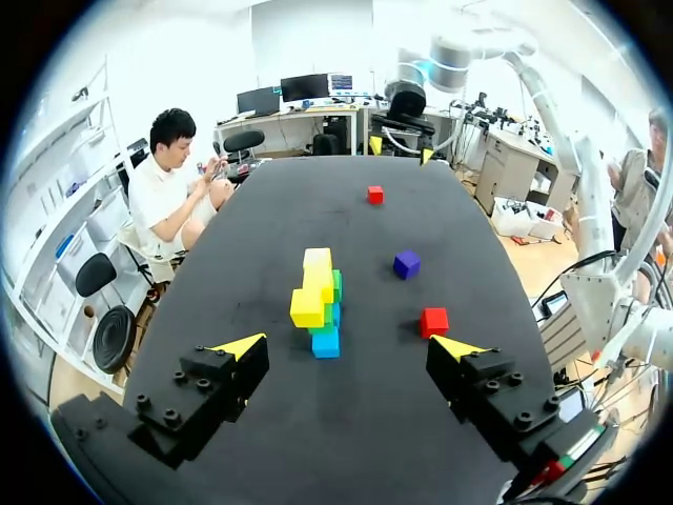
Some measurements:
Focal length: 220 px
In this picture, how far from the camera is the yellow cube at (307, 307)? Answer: I'd say 8.4 in.
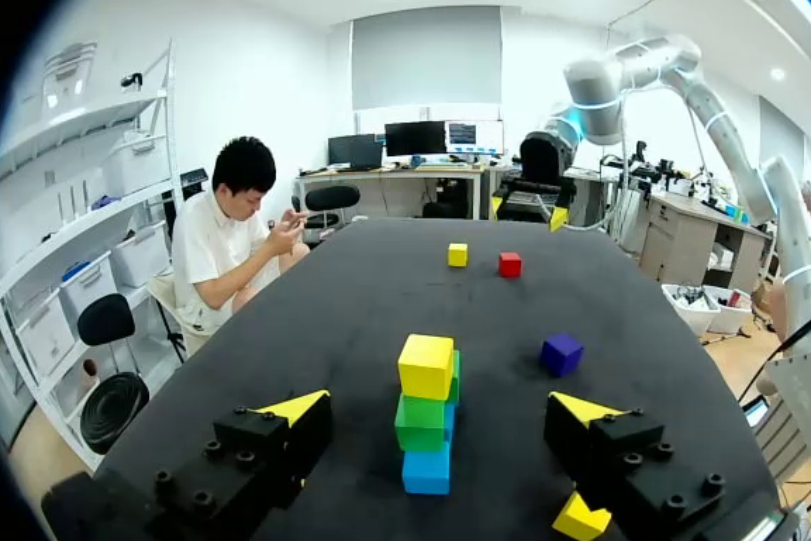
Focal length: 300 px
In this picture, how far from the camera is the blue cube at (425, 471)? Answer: I'd say 6.5 in.
